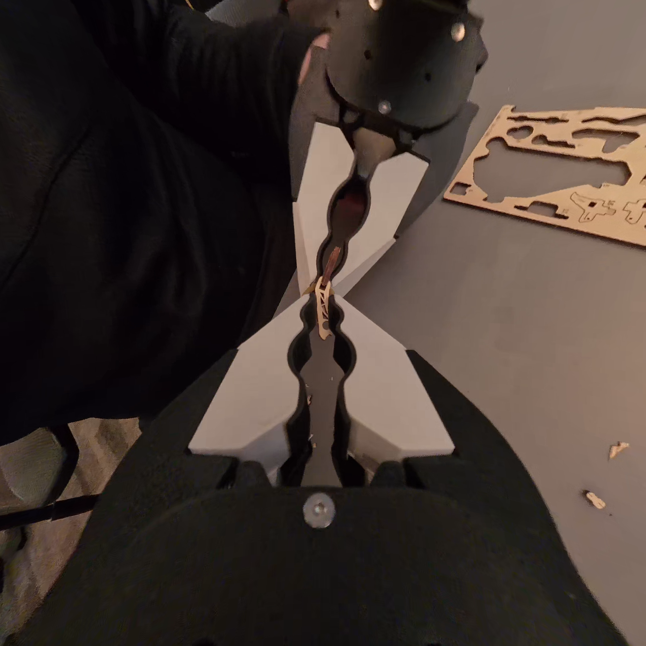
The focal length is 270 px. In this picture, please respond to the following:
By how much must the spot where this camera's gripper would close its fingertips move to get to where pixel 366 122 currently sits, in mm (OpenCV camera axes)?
(23, -94, -6)

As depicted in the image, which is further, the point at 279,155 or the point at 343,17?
the point at 279,155

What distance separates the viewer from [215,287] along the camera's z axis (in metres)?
0.258

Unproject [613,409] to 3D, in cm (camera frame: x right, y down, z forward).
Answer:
(15.9, 4.8, 14.9)

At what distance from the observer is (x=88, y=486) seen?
5.313 feet

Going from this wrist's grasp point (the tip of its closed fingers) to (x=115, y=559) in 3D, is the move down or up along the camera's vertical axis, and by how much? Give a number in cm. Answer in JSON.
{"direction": "down", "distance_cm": 5.3}

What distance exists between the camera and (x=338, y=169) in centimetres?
14.5

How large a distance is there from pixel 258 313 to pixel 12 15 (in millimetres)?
246

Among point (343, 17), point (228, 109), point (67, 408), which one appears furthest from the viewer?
point (228, 109)

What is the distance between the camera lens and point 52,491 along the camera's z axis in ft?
0.891

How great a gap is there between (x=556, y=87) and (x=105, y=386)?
435 millimetres

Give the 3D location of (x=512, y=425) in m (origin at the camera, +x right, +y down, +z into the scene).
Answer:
(0.118, 0.064, 0.168)

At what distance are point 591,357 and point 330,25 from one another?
0.225m

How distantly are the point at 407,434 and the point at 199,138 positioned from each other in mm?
365

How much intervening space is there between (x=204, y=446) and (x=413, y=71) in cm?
17.8

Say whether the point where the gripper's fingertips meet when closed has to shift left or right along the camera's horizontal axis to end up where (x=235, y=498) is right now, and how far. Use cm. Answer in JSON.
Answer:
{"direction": "left", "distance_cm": 1.7}

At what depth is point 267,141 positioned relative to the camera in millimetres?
269

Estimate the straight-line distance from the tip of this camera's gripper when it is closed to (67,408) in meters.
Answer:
0.238

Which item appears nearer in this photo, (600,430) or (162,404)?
(600,430)

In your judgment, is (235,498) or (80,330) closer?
(235,498)

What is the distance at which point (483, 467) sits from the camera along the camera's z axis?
60mm

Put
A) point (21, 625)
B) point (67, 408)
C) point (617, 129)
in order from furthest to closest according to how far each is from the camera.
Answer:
point (21, 625) → point (67, 408) → point (617, 129)

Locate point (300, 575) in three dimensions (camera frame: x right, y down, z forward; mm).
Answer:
(-3, 39, 42)

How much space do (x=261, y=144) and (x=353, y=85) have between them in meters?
0.176

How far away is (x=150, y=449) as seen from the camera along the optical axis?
63 mm

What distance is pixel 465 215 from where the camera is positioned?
0.220 metres

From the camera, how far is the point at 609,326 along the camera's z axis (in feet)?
0.521
